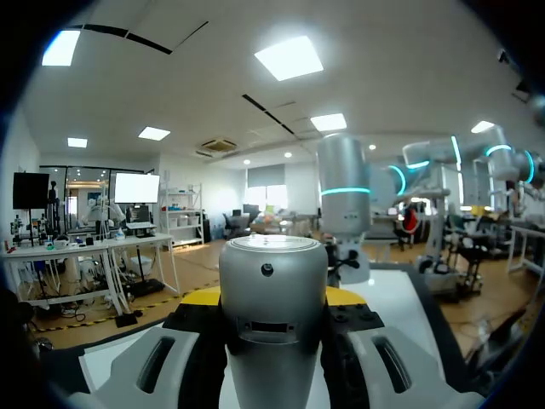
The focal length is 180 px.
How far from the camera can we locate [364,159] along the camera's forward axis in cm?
30.9

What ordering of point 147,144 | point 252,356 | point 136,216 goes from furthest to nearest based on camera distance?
point 147,144
point 136,216
point 252,356

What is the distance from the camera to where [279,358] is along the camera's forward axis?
6.4 cm

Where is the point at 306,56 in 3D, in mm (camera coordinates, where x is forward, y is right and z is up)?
(1346, 316, 1598)

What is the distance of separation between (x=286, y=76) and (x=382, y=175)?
203.8cm

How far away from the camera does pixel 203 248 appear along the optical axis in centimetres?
427.9

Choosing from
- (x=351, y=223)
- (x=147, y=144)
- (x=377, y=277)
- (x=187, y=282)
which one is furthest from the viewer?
(x=147, y=144)

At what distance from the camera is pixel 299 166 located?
17.581 ft

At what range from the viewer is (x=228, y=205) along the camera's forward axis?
6.10 meters

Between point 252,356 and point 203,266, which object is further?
point 203,266

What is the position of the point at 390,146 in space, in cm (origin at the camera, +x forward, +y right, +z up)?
(367.5, 286.1, 162.0)

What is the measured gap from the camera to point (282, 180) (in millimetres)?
5558

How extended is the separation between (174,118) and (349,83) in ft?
9.37

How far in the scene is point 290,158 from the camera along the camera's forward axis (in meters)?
5.14

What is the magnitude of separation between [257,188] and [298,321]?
5.91 metres

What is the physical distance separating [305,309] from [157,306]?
2.15 meters

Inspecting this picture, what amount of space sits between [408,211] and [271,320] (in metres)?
4.59

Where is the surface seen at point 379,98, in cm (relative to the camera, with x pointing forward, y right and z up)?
(201.4, 155.7, 169.9)

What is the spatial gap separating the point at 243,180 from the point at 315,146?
320.1 centimetres

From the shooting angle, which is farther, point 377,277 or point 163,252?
point 163,252

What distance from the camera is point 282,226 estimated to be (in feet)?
8.28

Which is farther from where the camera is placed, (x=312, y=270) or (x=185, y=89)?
(x=185, y=89)

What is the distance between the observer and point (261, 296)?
0.07 metres
